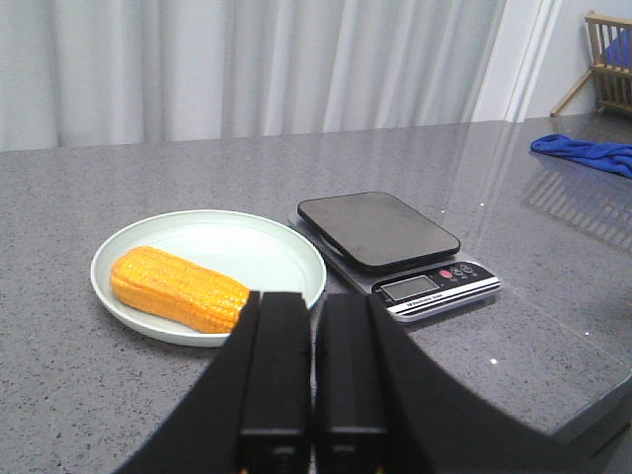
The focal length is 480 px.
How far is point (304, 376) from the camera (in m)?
0.085
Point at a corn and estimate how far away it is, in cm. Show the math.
Pixel: (152, 280)
Opposite edges: (166, 317), (188, 261)
Size in pixels = √((188 - 166)² + (317 - 261)²) = 60 px
Actual size ≈ 4.6 cm
Distance = focal length × actual size / size in pixels = 480 × 4.6 / 60 = 36.8 cm
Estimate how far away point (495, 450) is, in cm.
6.1
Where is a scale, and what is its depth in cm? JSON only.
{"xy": [427, 283], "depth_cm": 45.1}
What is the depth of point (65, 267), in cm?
43.7
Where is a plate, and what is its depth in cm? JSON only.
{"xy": [253, 249], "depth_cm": 49.6}
